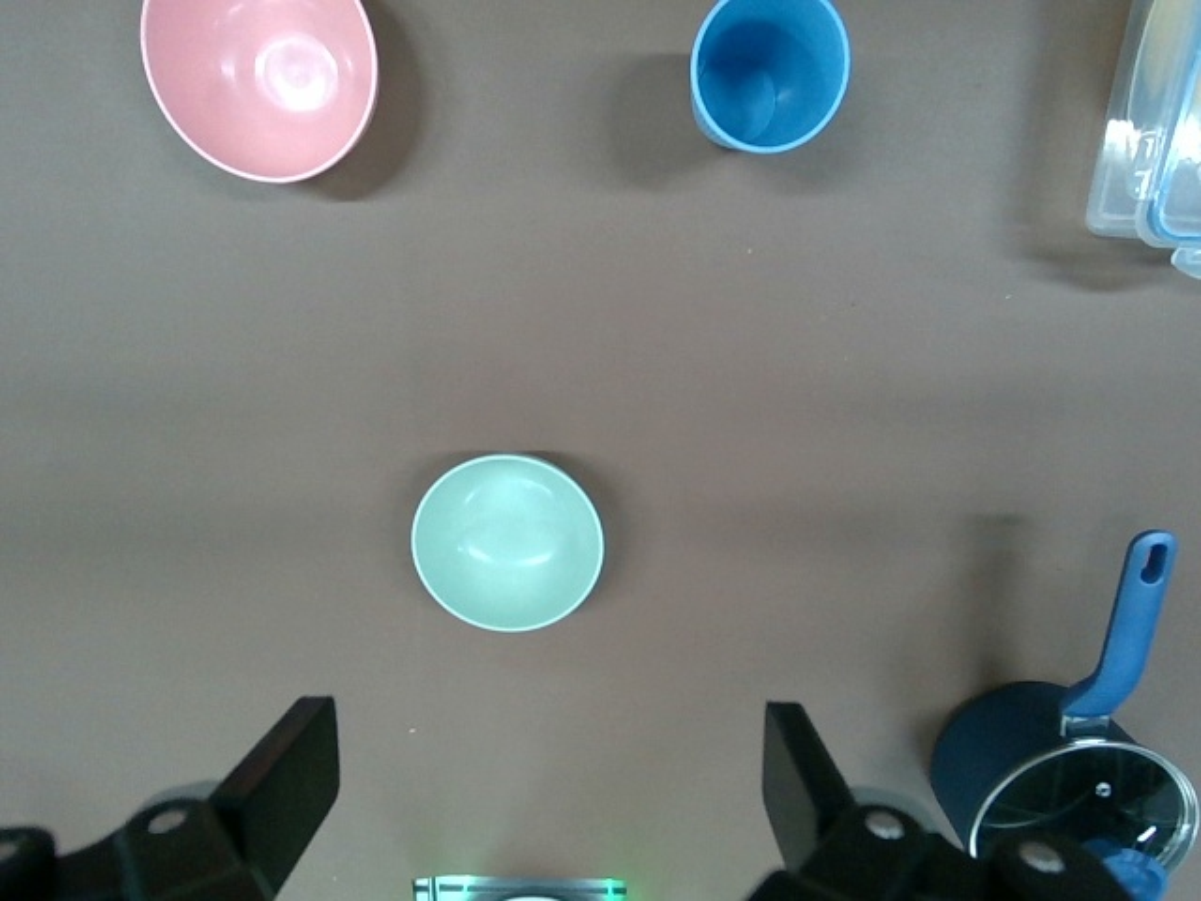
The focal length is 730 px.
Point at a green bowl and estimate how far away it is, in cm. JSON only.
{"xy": [507, 534], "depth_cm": 56.0}
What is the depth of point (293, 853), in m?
0.129
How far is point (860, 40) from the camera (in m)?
0.465
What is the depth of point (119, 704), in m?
0.608
